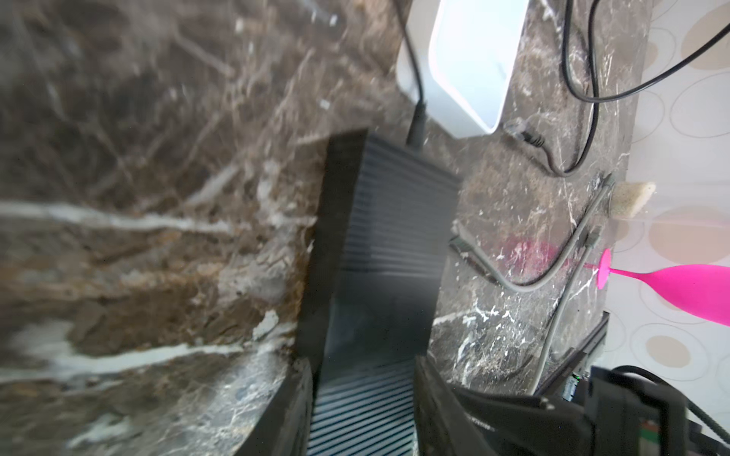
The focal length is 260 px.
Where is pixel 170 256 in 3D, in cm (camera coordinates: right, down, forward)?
(-6.3, 0.9, 8.4)

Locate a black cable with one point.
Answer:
(416, 114)

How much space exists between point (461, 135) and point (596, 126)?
28.8 centimetres

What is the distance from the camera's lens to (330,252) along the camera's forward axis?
102 millimetres

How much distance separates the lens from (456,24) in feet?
0.397

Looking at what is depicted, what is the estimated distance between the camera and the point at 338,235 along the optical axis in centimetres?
10.0

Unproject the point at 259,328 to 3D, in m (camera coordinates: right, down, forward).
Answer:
(-0.042, 0.039, 0.104)

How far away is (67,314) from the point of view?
0.072m

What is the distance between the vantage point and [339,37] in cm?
11.0

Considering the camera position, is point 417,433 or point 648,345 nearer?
point 417,433

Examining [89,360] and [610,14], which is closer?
[89,360]

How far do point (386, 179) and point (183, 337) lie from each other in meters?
0.091

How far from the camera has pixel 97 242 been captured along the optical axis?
0.073m

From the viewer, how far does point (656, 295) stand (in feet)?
1.727

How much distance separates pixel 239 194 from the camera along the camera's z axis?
94mm

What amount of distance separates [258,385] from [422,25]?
0.548 feet

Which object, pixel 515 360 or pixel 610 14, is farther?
pixel 610 14

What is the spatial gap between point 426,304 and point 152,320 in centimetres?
10.8
